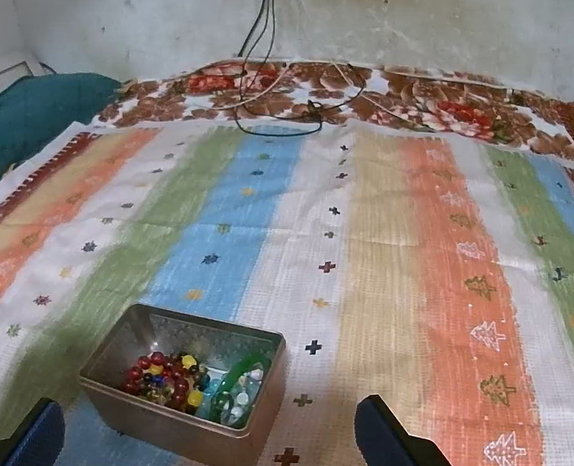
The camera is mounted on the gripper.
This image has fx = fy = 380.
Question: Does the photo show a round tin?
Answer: No

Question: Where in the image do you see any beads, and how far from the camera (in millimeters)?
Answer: [164, 377], 311 mm

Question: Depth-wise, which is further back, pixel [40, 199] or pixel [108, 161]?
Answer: Pixel [108, 161]

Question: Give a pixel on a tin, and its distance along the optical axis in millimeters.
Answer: [179, 436], 234 mm

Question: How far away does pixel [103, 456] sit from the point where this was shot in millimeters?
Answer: 242 mm

